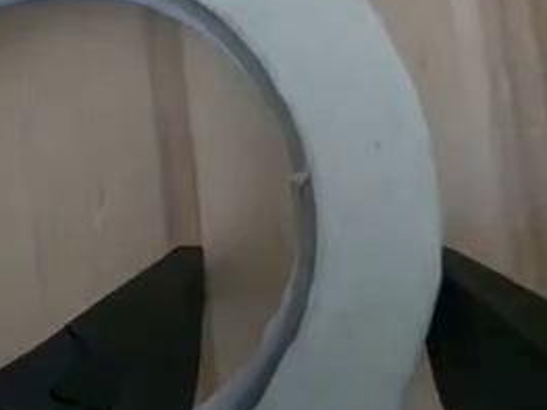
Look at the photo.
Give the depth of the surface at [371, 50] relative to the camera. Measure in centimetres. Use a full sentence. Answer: The camera sees the surface at [371, 50] at a depth of 8.5 centimeters.
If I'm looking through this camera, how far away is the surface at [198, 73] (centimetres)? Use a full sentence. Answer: The range from the camera to the surface at [198, 73] is 10.3 centimeters.
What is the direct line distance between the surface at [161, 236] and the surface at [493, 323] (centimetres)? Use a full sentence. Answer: distance from the surface at [161, 236] to the surface at [493, 323] is roughly 5.1 centimeters
